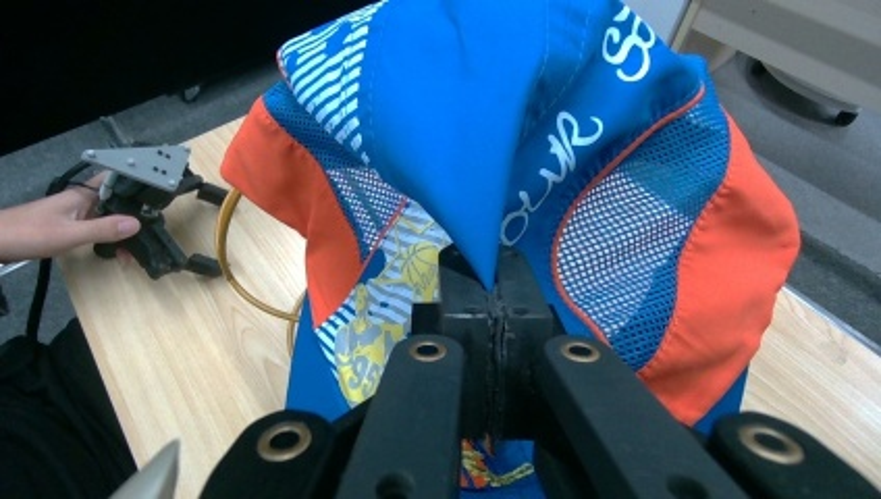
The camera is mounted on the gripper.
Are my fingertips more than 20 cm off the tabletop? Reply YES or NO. YES
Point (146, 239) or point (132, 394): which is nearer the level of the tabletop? point (132, 394)
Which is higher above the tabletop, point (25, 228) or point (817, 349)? point (25, 228)
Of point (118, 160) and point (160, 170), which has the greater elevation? point (118, 160)
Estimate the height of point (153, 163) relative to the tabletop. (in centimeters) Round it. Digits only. 13
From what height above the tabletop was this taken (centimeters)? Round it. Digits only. 42
